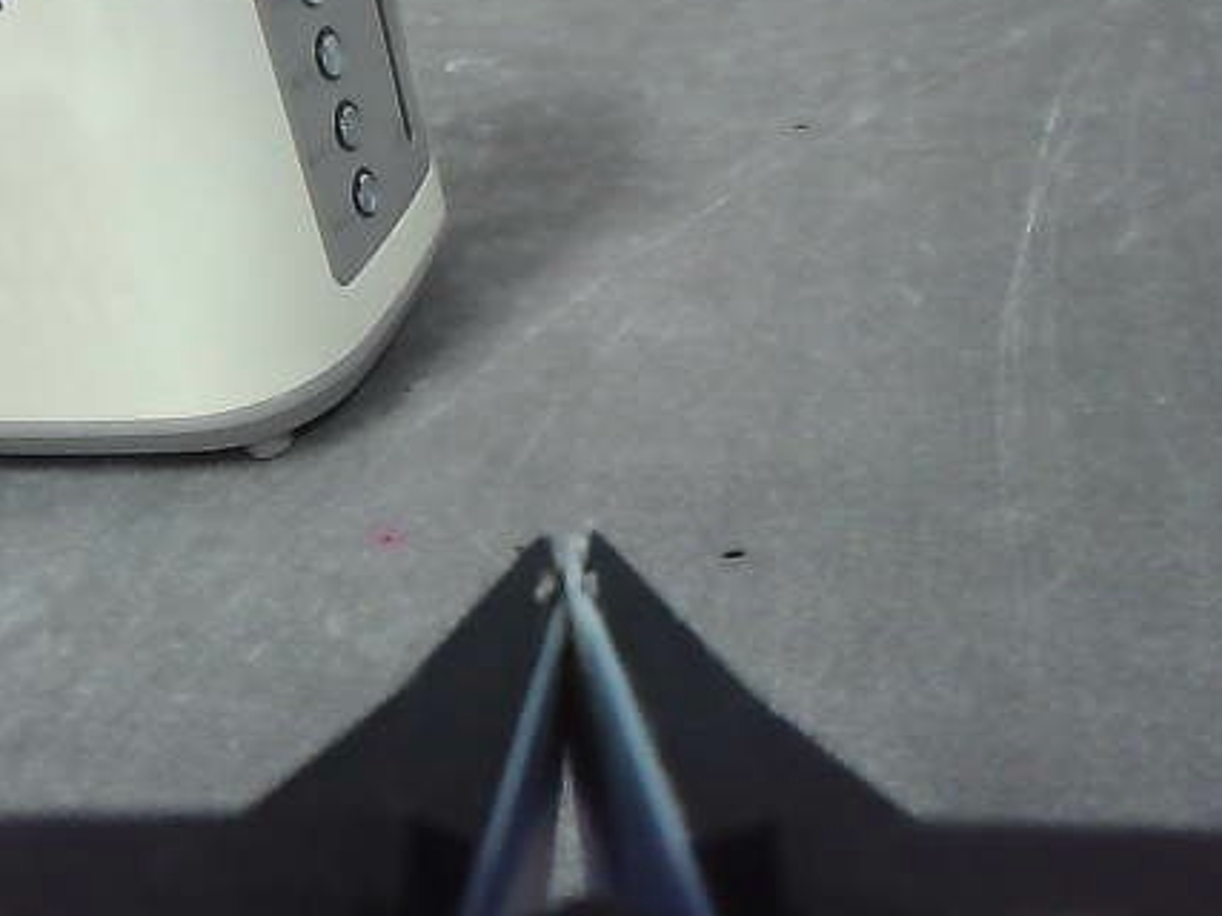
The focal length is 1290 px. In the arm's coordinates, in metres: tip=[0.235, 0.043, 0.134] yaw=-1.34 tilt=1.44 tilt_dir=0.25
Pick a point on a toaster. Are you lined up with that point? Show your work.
Toaster: at (4, 98)
Spot straight below the gripper: below the image
Offset right in the image ≈ -0.135 m
Offset up in the image ≈ 0.195 m
Image right, in the arm's axes = (cos(yaw), sin(yaw)) = (cos(-1.34), sin(-1.34)) = (0.229, -0.973)
Image up, in the arm's axes = (-sin(yaw), cos(yaw)) = (0.973, 0.229)
Move = offset right * image right + offset up * image up = -0.135 * (0.229, -0.973) + 0.195 * (0.973, 0.229) = (0.159, 0.176) m
Goal = tip + move = (0.235, 0.043) + (0.159, 0.176) = (0.394, 0.219) m
Length of the move = sqrt(0.159^2 + 0.176^2) = 0.237 m
Lined up (within 0.02 m)? 0.237 >= 0.02, so no
